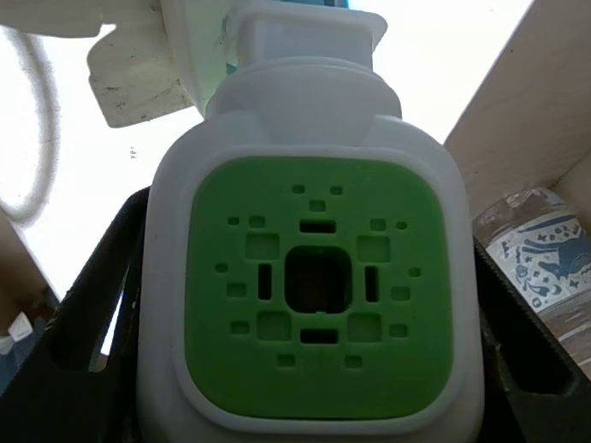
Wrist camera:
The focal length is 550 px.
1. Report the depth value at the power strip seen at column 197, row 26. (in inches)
Close to 5.8 in.
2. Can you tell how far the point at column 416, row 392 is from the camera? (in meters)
Roughly 0.077 m from the viewpoint.
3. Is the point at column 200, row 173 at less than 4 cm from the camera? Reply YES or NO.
NO
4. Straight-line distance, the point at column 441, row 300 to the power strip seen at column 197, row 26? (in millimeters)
Roughly 102 mm in a straight line.
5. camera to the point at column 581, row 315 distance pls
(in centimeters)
About 36.6 cm from the camera.
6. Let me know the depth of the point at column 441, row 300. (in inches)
It's about 3.2 in away.
